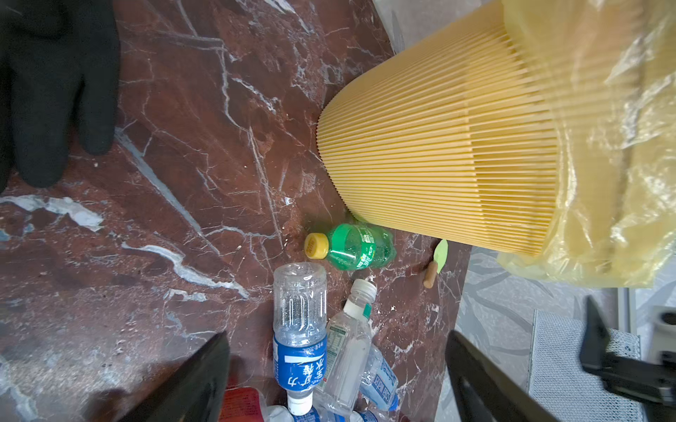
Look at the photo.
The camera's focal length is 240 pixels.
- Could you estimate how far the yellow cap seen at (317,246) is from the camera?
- 0.287 m, roughly.
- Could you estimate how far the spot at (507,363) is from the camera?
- 0.697 m, roughly.
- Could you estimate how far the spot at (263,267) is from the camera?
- 0.285 m, roughly.
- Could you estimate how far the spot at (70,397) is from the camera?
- 0.178 m, roughly.
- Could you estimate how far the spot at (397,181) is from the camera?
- 0.267 m, roughly.
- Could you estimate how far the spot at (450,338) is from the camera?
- 0.091 m, roughly.
